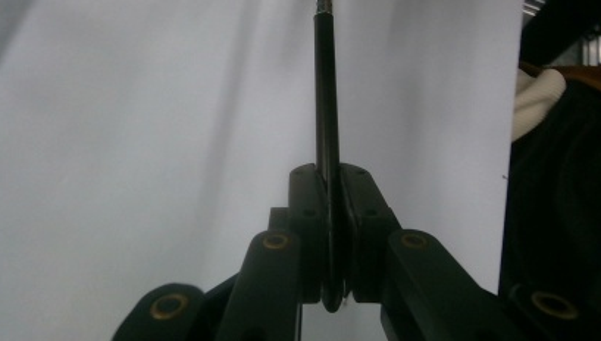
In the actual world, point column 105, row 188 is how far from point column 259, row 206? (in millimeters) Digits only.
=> 72
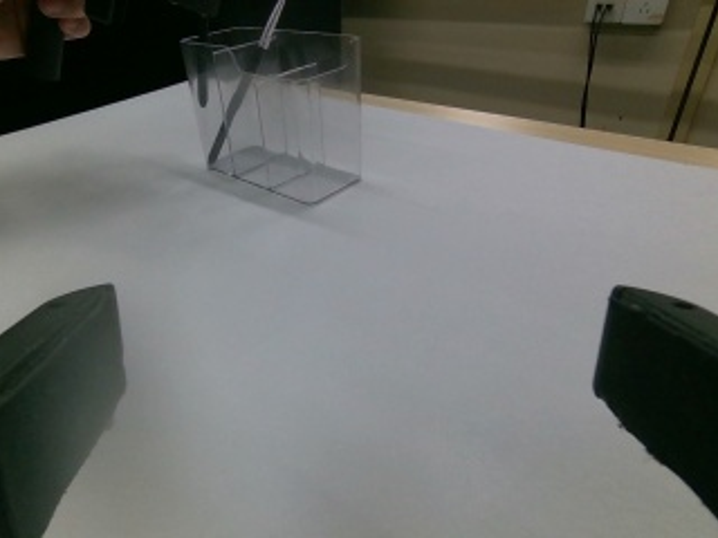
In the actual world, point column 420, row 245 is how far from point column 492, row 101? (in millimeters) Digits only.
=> 1371
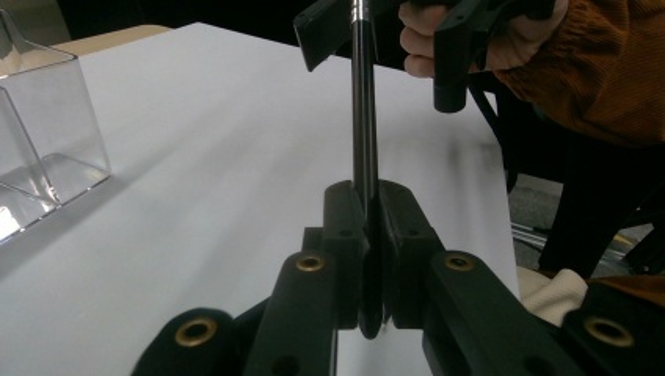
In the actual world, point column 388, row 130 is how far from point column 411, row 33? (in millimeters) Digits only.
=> 142
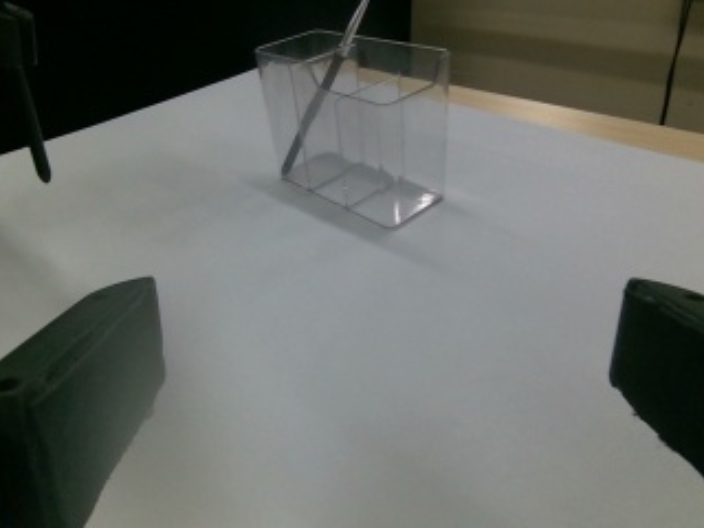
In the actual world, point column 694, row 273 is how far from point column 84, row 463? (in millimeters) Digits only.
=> 295
